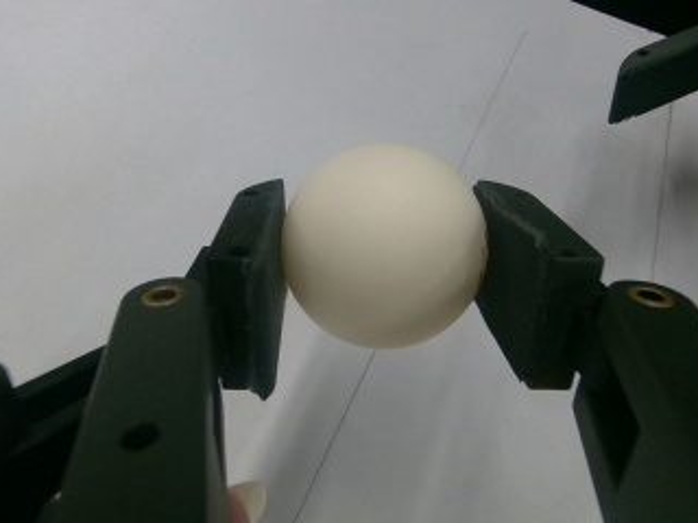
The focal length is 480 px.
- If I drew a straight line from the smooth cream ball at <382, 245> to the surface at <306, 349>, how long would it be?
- 95 mm
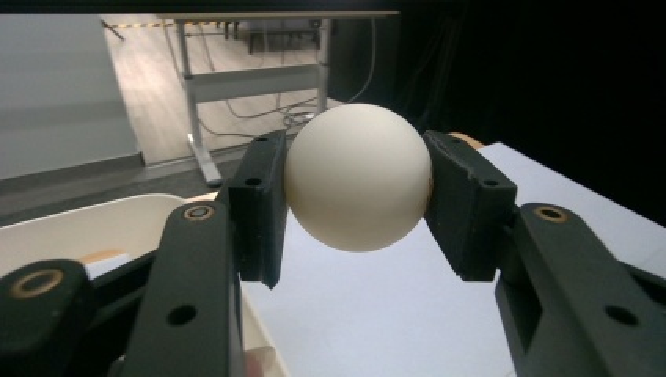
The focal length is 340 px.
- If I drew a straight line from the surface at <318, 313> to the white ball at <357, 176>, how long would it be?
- 271 mm
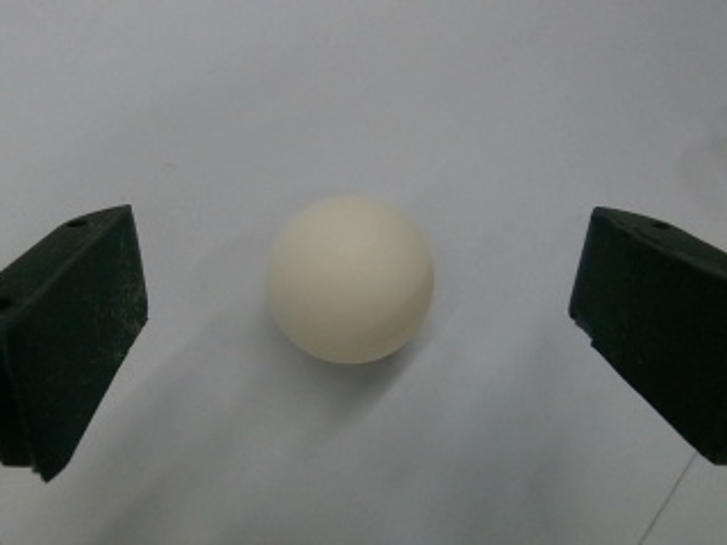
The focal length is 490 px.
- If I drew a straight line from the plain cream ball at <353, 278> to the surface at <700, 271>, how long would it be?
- 57 mm
